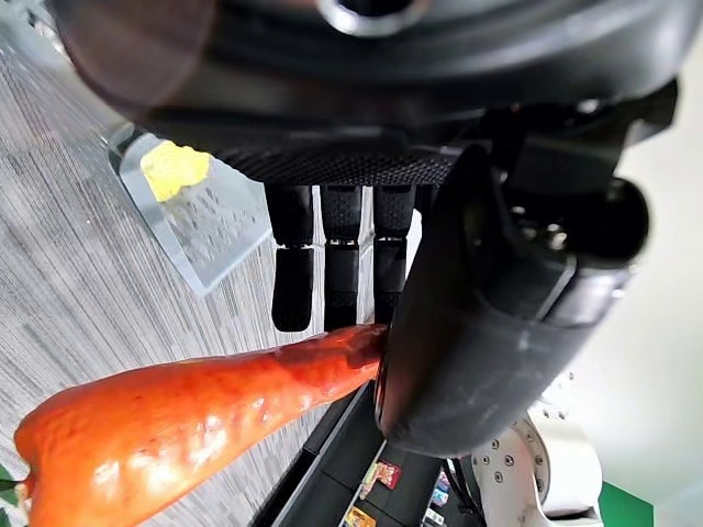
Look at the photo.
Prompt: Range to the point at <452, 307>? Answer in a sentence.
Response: From the lens, the point at <452, 307> is about 6.4 centimeters away.

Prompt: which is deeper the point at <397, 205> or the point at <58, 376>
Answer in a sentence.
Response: Of the point at <397, 205> and the point at <58, 376>, the one with the larger depth is the point at <58, 376>.

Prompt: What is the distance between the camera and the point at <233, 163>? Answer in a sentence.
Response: Looking through the camera, the point at <233, 163> is about 8.5 centimeters away.

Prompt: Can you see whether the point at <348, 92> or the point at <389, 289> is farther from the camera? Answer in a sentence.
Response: Between the point at <389, 289> and the point at <348, 92>, the one that lies farther from the camera is the point at <389, 289>.

